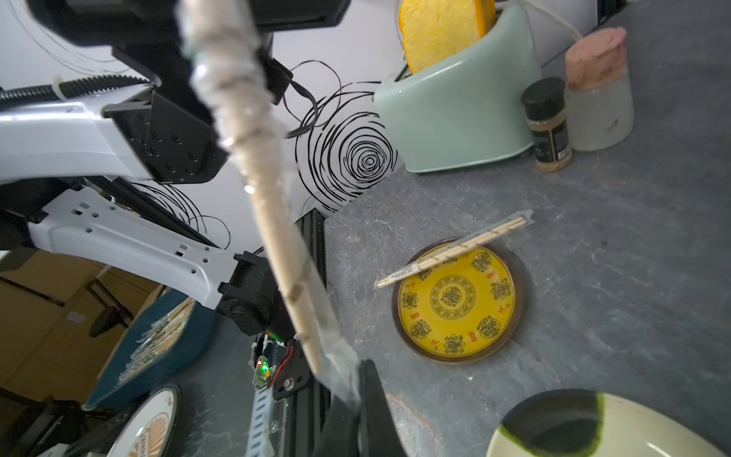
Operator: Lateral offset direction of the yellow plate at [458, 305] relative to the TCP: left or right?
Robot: right
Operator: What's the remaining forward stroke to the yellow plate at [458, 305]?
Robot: about 169 millimeters
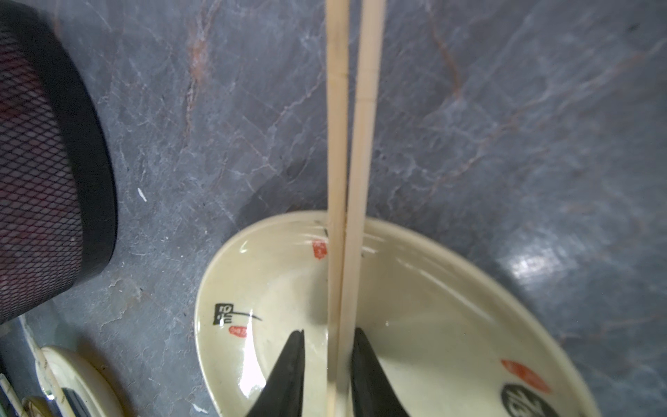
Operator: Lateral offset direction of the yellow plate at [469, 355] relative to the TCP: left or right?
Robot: right
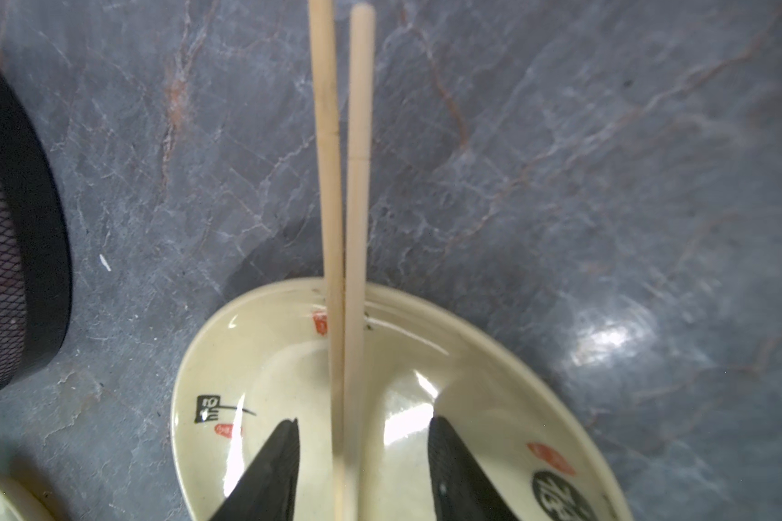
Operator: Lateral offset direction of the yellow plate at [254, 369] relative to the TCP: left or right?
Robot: left
